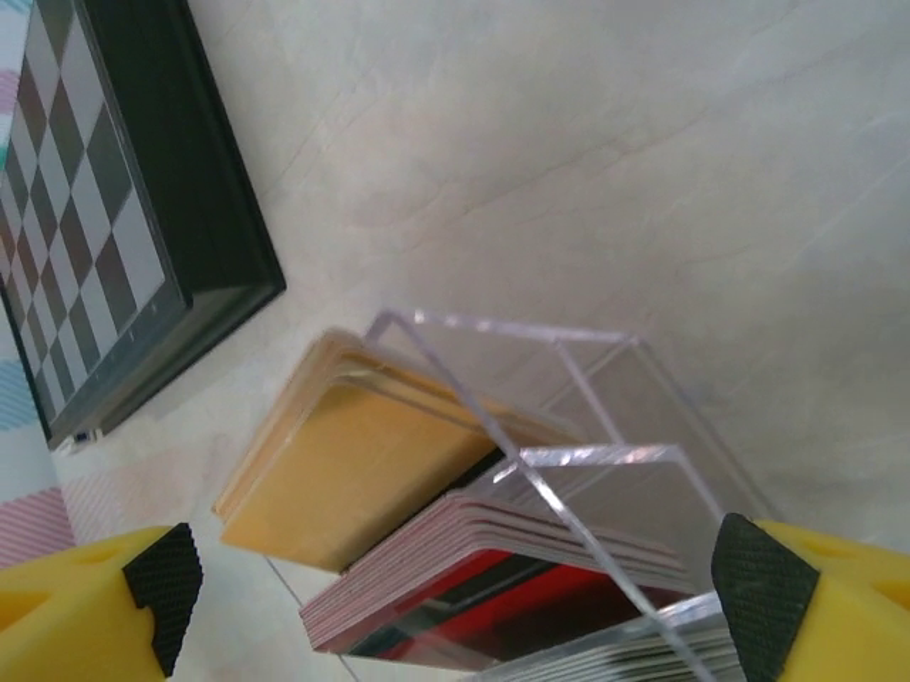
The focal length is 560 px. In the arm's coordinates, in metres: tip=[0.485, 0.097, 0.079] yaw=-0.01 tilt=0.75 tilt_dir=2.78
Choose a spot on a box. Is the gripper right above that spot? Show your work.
Box: at (626, 405)
Spot straight below the gripper: (477, 540)
Error right in the picture ≈ -0.001 m
Error up in the picture ≈ 0.008 m
Picture right, in the arm's axes = (cos(yaw), sin(yaw)) = (cos(-0.01), sin(-0.01)) = (1.000, -0.010)
Picture up, in the arm's axes = (-sin(yaw), cos(yaw)) = (0.010, 1.000)
Move = error right × picture right + error up × picture up = -0.001 × (1.000, -0.010) + 0.008 × (0.010, 1.000) = (-0.001, 0.008) m
Goal = tip + move = (0.485, 0.097) + (-0.001, 0.008) = (0.484, 0.105) m
Distance to move = √((-0.001)² + 0.008²) = 0.008 m
Lined up (within 0.02 m)? 0.008 < 0.02, so yes
